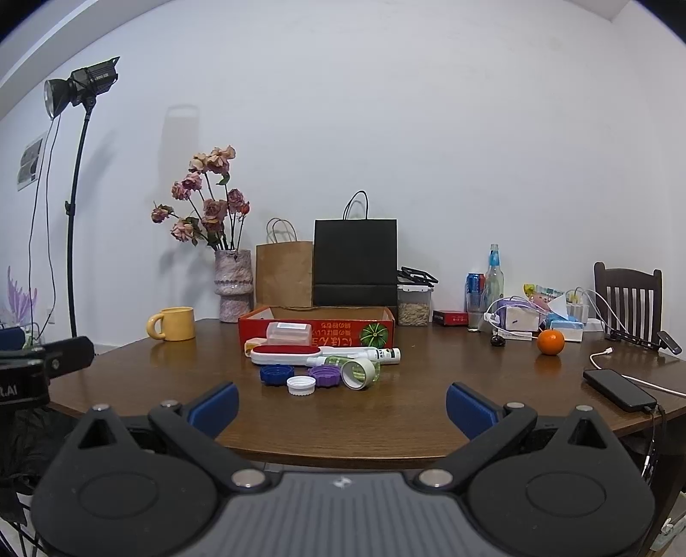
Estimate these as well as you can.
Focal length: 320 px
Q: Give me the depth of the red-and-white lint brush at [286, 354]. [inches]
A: 21.8
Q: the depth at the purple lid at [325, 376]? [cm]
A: 46.0
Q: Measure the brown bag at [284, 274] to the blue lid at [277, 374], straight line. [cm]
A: 60.1
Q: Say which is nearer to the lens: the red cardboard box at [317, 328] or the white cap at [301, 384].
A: white cap
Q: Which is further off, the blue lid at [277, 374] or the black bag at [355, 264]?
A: black bag
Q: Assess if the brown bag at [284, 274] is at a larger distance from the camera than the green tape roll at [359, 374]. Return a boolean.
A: True
